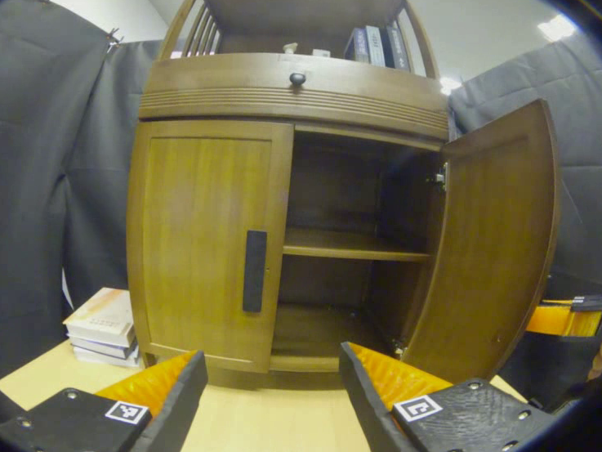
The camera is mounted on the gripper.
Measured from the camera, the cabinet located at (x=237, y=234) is 43.0 cm away.
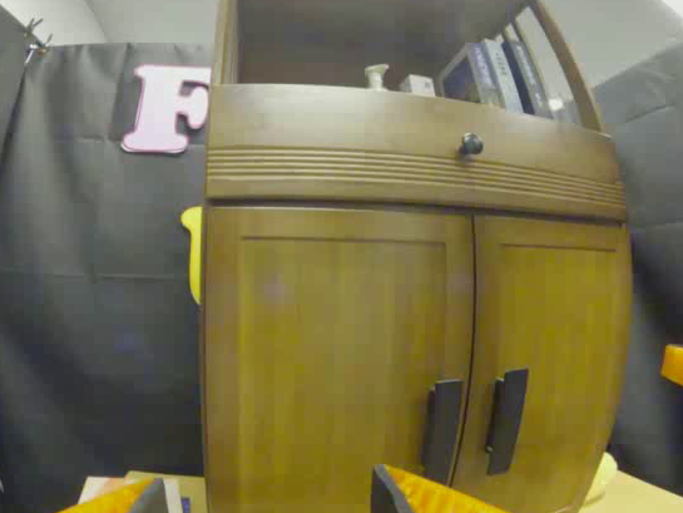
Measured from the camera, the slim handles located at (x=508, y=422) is 43.0 cm away.
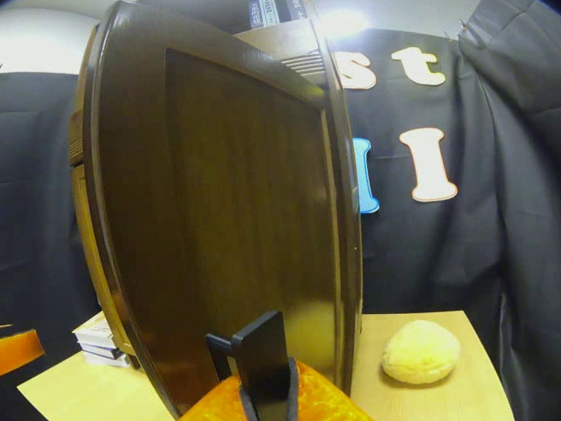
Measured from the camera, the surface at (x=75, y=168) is 46.1 cm away.
